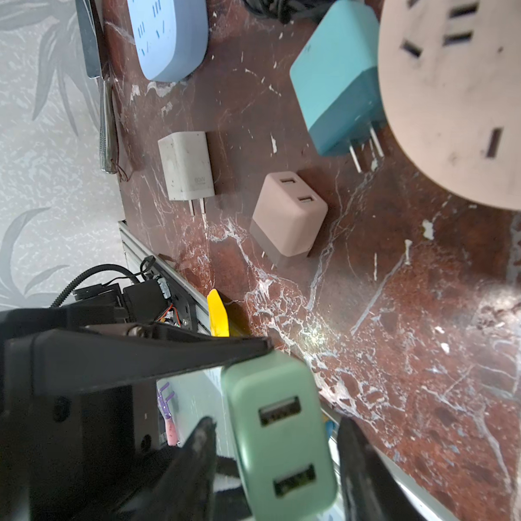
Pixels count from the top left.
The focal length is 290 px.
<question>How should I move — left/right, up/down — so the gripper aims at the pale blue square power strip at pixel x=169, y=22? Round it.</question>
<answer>8 cm to the left; 14 cm up</answer>
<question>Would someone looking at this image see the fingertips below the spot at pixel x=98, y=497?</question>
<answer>no</answer>
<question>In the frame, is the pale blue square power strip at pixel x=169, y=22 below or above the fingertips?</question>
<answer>above</answer>
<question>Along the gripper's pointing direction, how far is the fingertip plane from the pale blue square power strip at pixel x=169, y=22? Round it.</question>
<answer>21 cm</answer>
